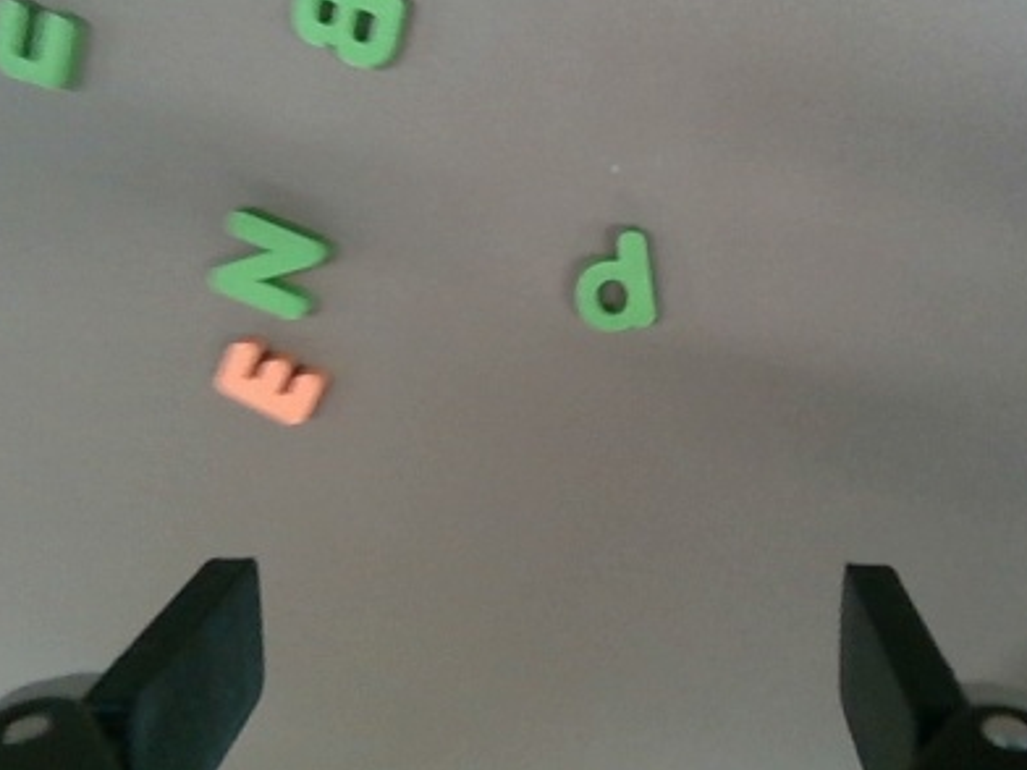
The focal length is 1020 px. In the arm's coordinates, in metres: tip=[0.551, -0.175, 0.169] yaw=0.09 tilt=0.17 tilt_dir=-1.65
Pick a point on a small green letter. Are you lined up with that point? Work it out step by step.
Small green letter: pixel (614, 286)
Where the gripper would land: (597, 294)
Offset right in the image ≈ 0.005 m
Offset up in the image ≈ 0.002 m
Image right, in the arm's axes = (cos(yaw), sin(yaw)) = (cos(0.09), sin(0.09)) = (0.996, 0.090)
Image up, in the arm's axes = (-sin(yaw), cos(yaw)) = (-0.090, 0.996)
Move = offset right × image right + offset up × image up = 0.005 × (0.996, 0.090) + 0.002 × (-0.090, 0.996) = (0.005, 0.002) m
New position = tip + move = (0.551, -0.175) + (0.005, 0.002) = (0.556, -0.173) m
Distance to move = √(0.005² + 0.002²) = 0.005 m
Lined up (within 0.02 m)? 0.005 < 0.02, so yes
